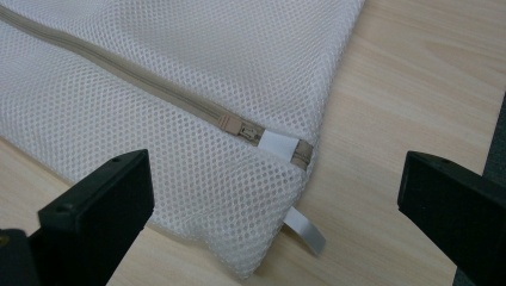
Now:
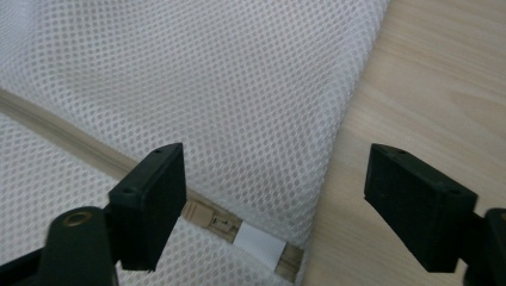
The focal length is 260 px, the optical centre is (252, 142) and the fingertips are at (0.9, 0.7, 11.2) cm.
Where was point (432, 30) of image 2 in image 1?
out of view
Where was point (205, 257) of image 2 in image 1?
[236, 155]
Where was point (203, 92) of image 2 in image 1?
[233, 43]
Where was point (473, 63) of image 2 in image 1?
[442, 21]
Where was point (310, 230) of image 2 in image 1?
[318, 133]
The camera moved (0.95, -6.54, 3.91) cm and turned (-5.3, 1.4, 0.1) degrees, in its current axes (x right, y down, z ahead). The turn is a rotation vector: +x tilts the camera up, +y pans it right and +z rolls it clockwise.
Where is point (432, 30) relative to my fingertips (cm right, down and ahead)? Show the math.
Same point in image 1: out of view, so can't triangulate
Depth ~ 16.2 cm
Right of the camera = (x - centre x) * depth / focal length = (432 - 252) * 16.2 / 260 = 11.2 cm
Down from the camera = (y - centre y) * depth / focal length = (30 - 142) * 16.2 / 260 = -7.0 cm
Offset = (right, down, depth) - fingertips = (11.2, -7.0, 16.2) - (0.9, 0.7, 11.2) = (10.3, -7.7, 5.0) cm
Between the fingers? no
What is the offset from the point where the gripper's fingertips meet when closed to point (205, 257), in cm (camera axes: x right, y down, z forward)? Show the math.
Same point in image 1: (236, 155)
Lens distortion: small
Without the rotation = (236, 155) rotated by (5.3, -1.4, -0.1) degrees = (230, 131)
Disparity in y = 131 - 257 = -126 px
Pixels from centre = 131 - 142 = -11 px
Depth = (focal length * move down - pixels from centre * move ahead) / disparity = (260 * (-6.54) - (-11) * 3.91) / (-126) = (-1700.4 - (-43.01)) / (-126) = -1657.39 / (-126) = 13.2 cm
Right of the camera = (x - centre x) * depth / focal length = (205 - 252) * 13.2 / 260 = -2.4 cm
Down from the camera = (y - centre y) * depth / focal length = (257 - 142) * 13.2 / 260 = 5.8 cm
Offset = (right, down, depth) - fingertips = (-2.4, 5.8, 13.2) - (0.9, 0.7, 11.2) = (-3.3, 5.1, 2.0) cm
Between the fingers? no
